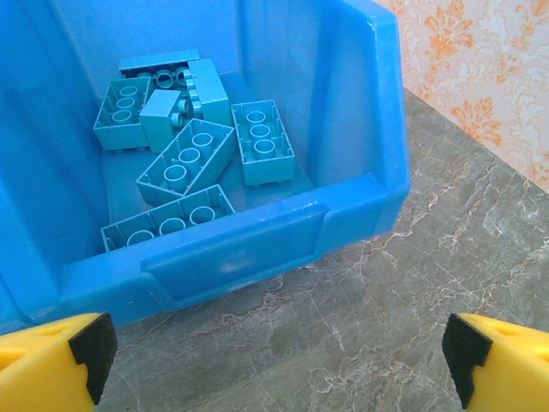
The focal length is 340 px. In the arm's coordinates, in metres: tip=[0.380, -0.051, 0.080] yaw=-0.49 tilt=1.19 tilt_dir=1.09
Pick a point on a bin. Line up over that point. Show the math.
Bin: at (343, 112)
Going straight down, the gripper lands at: (283, 390)
Error right in the picture ≈ 0.032 m
Error up in the picture ≈ 0.104 m
Picture right, in the arm's axes = (cos(yaw), sin(yaw)) = (cos(-0.49), sin(-0.49)) = (0.882, -0.471)
Picture up, in the arm's axes = (-sin(yaw), cos(yaw)) = (0.471, 0.882)
Move = error right × picture right + error up × picture up = 0.032 × (0.882, -0.471) + 0.104 × (0.471, 0.882) = (0.077, 0.077) m
New position = tip + move = (0.380, -0.051) + (0.077, 0.077) = (0.457, 0.026) m
Distance to move = √(0.077² + 0.077²) = 0.109 m
Lined up already (within 0.02 m)? 0.109 ≥ 0.02, so no
